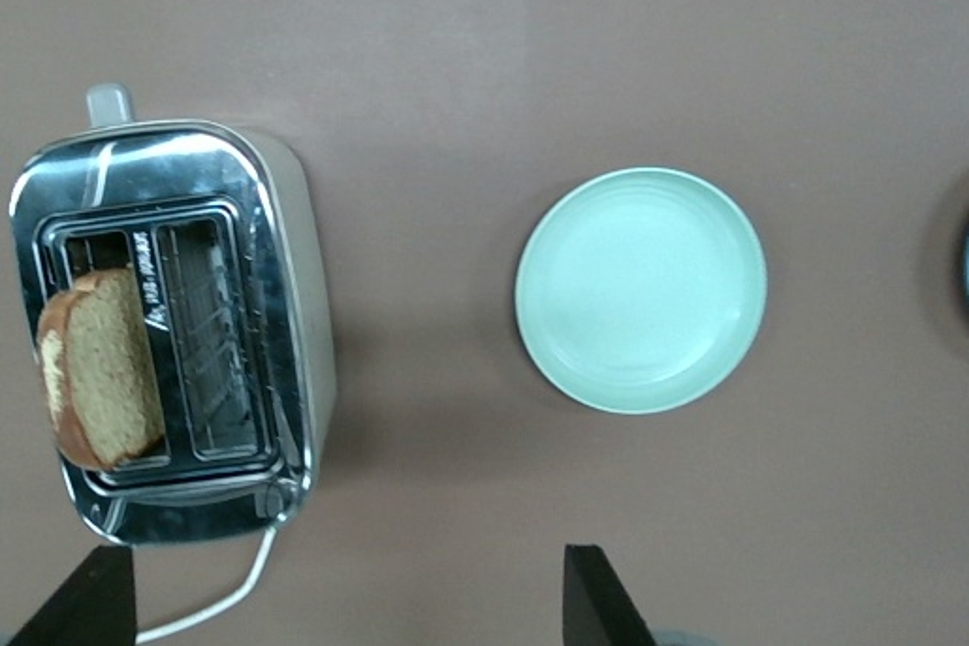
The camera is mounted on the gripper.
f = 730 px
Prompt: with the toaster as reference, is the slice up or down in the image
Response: Down

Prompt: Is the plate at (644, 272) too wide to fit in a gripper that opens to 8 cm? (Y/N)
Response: Y

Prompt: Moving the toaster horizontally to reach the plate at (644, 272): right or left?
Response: Right

